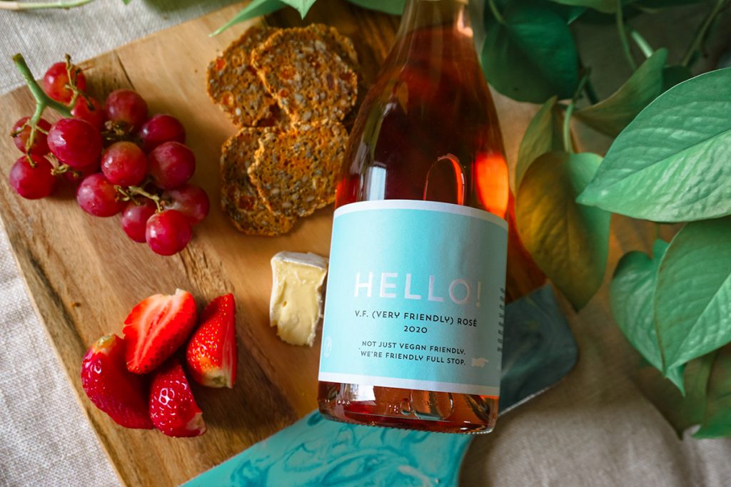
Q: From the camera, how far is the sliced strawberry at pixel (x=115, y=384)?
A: 0.410 m.
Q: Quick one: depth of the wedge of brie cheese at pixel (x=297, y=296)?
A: 0.440 m.
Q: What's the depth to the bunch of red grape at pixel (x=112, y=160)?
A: 0.410 m.
